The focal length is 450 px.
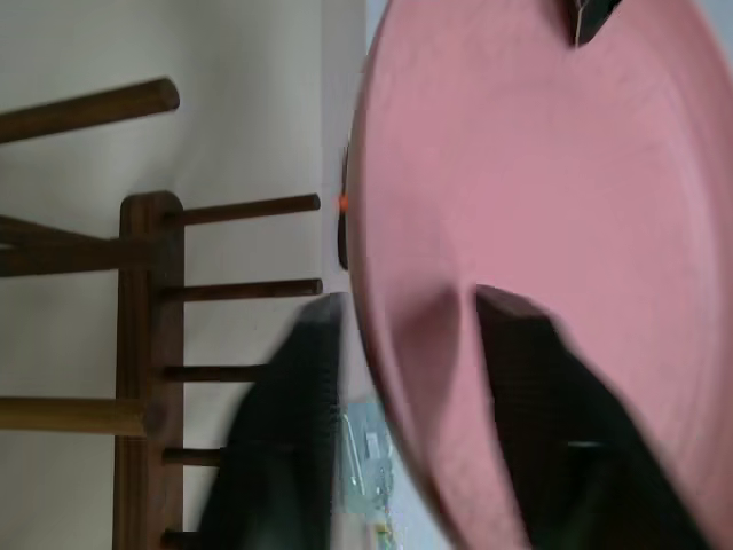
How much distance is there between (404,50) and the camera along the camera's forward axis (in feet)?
0.305

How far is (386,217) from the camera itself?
0.292ft

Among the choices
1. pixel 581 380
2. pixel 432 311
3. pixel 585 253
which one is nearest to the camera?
pixel 581 380

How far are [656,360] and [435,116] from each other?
12.2 centimetres

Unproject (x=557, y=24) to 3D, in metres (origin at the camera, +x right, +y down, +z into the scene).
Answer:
(0.059, -0.076, 0.135)

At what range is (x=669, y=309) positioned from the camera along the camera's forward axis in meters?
0.167

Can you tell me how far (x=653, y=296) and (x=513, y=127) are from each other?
0.288ft

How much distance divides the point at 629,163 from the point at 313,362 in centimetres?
15.0

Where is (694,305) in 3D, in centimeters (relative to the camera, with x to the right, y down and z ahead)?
(12.9, 1.2, 17.3)

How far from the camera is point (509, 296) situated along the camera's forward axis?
0.306 feet

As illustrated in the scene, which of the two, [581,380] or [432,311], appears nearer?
[581,380]

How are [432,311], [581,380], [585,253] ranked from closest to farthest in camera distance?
1. [581,380]
2. [432,311]
3. [585,253]

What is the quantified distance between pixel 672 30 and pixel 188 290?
0.207 metres

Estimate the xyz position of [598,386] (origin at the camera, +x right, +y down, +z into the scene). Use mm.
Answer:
(36, 17, 68)

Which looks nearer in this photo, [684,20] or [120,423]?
[120,423]

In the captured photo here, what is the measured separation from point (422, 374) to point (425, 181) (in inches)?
1.69

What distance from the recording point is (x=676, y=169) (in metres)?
0.174

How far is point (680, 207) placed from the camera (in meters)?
0.176

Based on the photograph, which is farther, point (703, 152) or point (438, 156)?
point (703, 152)

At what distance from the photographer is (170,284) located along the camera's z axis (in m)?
0.204

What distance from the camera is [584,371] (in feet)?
0.231

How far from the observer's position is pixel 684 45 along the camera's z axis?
159 mm

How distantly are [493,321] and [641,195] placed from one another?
0.391 ft
